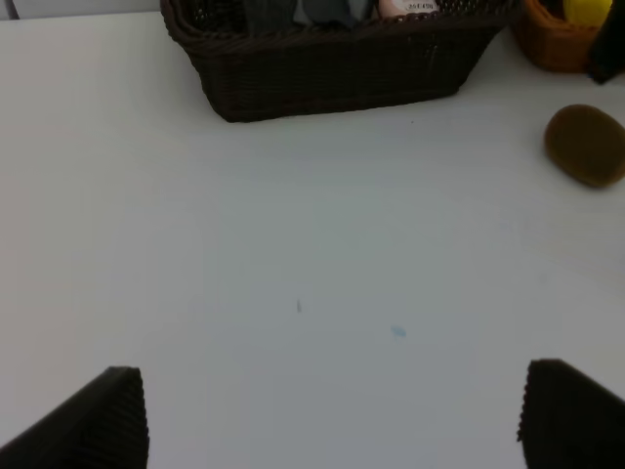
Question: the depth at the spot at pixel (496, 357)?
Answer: 41.1 cm

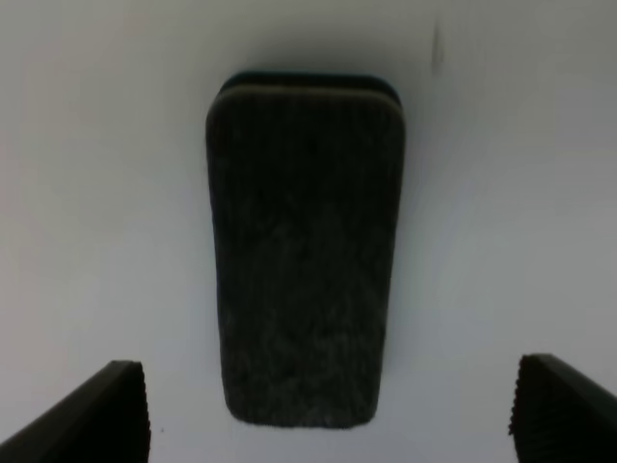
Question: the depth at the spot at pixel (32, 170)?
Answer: 19.5 cm

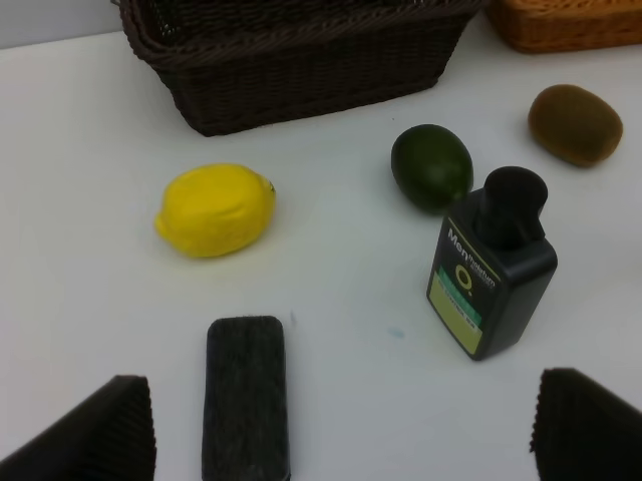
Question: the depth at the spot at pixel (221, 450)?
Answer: 35.3 cm

